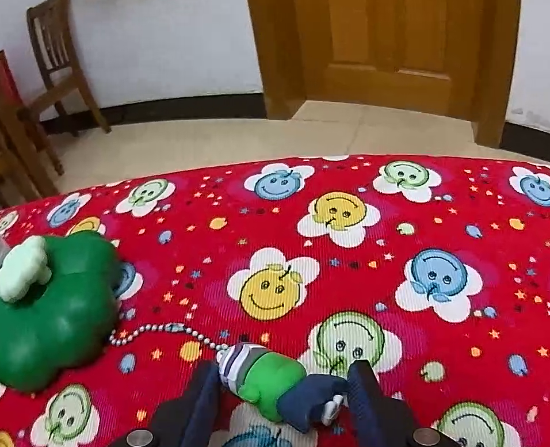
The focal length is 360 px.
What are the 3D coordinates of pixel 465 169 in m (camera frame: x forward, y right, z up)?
(0.192, 0.114, 0.036)

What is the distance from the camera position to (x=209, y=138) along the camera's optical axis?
149.6cm

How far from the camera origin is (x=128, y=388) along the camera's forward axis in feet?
0.403

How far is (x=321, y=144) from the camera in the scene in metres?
1.315

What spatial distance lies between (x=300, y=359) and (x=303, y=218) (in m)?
0.075

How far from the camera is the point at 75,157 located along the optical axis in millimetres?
1670

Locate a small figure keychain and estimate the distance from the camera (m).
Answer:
[278, 386], 0.100 m

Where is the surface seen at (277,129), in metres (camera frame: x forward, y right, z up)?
(1.454, 0.009, 0.397)

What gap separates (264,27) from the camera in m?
1.241

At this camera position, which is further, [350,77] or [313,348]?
[350,77]

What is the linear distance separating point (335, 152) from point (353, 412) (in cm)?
123.0

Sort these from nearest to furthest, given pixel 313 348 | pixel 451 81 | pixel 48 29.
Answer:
1. pixel 313 348
2. pixel 451 81
3. pixel 48 29

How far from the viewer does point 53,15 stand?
1320mm

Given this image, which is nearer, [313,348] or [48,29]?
[313,348]

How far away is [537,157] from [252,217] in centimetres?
144.5

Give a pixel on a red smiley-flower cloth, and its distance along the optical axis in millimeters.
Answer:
(468, 242), 152 millimeters

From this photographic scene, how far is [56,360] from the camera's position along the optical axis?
0.126 metres

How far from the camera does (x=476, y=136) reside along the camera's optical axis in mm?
1203

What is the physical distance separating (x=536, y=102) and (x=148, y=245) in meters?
1.391
